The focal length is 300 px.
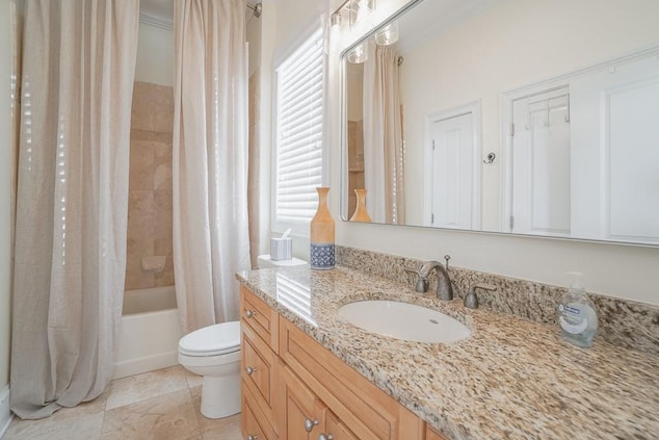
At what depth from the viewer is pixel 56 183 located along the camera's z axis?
5.55ft

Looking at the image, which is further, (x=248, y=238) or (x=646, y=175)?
(x=248, y=238)

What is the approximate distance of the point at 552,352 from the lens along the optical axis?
0.61 m

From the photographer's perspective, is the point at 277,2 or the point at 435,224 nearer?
the point at 435,224

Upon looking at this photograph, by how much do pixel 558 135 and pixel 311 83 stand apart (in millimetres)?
1532

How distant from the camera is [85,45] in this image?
5.93 ft

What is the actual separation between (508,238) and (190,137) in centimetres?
198

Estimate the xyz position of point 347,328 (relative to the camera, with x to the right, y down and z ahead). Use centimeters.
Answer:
(5, 27, 75)

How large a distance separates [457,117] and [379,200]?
1.56ft

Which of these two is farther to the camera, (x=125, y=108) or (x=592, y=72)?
(x=125, y=108)

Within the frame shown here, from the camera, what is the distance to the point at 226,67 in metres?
2.16

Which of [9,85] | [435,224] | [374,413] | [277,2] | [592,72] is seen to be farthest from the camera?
[277,2]

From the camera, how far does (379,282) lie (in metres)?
1.21

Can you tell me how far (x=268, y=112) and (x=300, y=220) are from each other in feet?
3.20

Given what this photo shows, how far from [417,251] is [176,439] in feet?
4.84

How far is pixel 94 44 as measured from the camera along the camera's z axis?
5.88ft

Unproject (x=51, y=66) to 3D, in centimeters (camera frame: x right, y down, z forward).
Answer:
(-163, -90, 176)

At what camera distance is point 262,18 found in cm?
233

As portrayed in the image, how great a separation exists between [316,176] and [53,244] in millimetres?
1552

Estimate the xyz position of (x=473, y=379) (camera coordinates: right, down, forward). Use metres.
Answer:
(0.25, 0.27, 0.51)

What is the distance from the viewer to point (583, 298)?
658 millimetres

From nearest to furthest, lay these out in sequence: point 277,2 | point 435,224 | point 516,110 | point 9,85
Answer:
1. point 516,110
2. point 435,224
3. point 9,85
4. point 277,2

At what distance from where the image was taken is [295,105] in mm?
2116
